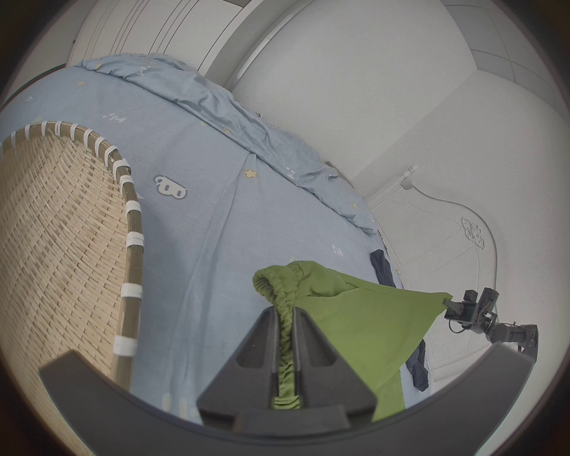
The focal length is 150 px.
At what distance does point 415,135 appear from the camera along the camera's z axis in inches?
43.63

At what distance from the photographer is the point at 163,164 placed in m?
0.190

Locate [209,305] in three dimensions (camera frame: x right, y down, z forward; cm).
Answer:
(-7.7, 7.9, 13.8)

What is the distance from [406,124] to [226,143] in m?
1.882

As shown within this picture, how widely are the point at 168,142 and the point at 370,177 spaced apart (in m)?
1.727

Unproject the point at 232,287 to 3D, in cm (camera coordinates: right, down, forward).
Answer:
(-6.1, 6.8, 16.7)

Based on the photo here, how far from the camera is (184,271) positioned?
140 mm

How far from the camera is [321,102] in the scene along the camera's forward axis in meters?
1.104

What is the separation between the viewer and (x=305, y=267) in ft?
0.350

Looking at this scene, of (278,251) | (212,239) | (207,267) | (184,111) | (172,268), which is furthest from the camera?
(184,111)

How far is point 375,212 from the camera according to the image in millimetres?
1184

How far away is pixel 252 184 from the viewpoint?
12.62 inches

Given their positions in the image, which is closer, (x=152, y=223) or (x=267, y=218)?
(x=152, y=223)

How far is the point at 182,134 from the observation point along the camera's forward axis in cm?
25.6

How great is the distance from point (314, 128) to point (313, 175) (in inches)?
41.36

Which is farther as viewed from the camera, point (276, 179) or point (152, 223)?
point (276, 179)

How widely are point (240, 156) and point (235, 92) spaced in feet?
3.931

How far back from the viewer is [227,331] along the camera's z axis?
13.3 cm

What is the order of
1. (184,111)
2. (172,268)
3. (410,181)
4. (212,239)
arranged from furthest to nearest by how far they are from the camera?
(410,181)
(184,111)
(212,239)
(172,268)

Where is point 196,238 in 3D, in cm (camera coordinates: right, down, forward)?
(-10.7, 1.3, 17.1)

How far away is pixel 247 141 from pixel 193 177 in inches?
10.17

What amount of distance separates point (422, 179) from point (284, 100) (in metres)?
1.301

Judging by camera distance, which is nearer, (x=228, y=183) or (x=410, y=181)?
(x=228, y=183)
